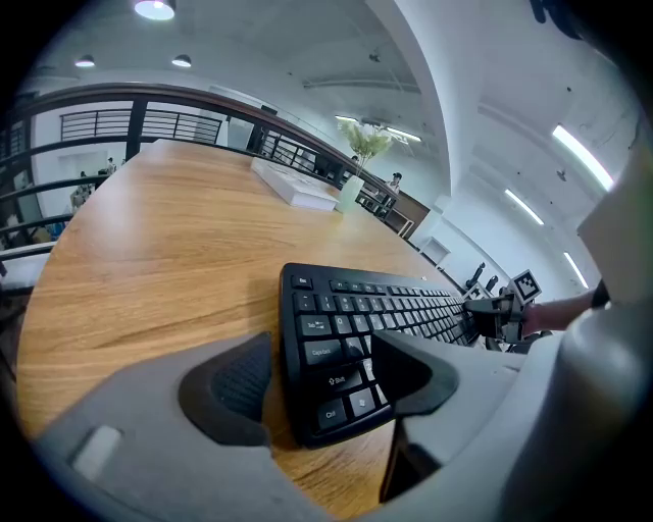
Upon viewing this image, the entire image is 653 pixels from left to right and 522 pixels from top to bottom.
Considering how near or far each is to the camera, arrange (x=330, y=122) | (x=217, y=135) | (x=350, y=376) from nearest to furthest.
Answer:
(x=350, y=376) → (x=217, y=135) → (x=330, y=122)

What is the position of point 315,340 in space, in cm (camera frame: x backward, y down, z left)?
(-10.9, 6.2, 0.8)

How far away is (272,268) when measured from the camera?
164 millimetres

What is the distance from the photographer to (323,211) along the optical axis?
419mm

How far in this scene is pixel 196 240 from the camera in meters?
0.135

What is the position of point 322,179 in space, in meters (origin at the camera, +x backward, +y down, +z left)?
(-1.074, -0.594, 0.025)

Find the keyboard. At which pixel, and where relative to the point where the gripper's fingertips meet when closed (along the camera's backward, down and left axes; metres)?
[379,317], offset (-0.010, -0.005, -0.036)

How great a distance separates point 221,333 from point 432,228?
557.6 centimetres

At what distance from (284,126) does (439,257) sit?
5.370 meters

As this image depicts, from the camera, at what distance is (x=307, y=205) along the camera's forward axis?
1.218 feet

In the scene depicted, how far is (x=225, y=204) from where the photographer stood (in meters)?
0.211

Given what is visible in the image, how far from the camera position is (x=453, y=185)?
3.241m

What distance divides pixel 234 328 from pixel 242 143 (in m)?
6.722

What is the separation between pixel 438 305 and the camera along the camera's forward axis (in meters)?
0.165

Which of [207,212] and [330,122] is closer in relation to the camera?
[207,212]

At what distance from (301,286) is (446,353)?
0.099m

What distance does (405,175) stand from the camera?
4545 mm

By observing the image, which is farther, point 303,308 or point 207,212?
point 207,212
